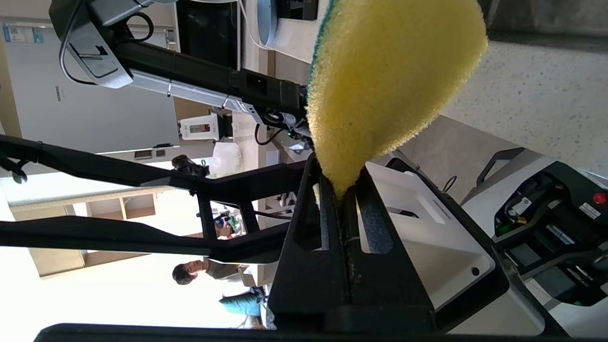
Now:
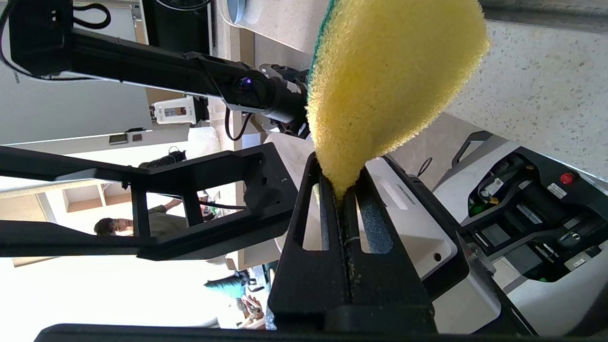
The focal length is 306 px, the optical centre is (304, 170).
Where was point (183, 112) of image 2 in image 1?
[207, 129]
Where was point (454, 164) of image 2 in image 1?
[479, 183]
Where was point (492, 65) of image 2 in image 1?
[532, 87]
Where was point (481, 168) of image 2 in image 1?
[508, 187]
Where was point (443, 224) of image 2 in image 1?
[479, 239]
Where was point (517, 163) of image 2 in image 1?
[545, 182]
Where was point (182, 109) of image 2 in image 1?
[206, 126]
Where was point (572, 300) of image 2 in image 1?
out of view
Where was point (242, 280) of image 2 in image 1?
[257, 298]
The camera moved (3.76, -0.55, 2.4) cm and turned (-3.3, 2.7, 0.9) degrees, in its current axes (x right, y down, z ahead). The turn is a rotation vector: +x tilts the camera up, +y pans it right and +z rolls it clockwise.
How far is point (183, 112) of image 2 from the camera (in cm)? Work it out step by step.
Match in image 1: (207, 129)
Lens distortion: small
With the camera's turn undone = (207, 129) rotated by (3.3, -2.7, -0.9) degrees = (189, 112)
Disparity in x = 189 - 183 = 6 px, too small to triangulate
Estimated depth ≈ 215.3 cm
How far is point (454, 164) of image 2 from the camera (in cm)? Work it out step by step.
Match in image 1: (479, 183)
Lens distortion: small
With the camera's turn undone = (479, 183) rotated by (3.3, -2.7, -0.9) degrees = (460, 163)
Disparity in x = 460 - 454 = 6 px, too small to triangulate
Estimated depth ≈ 111.5 cm
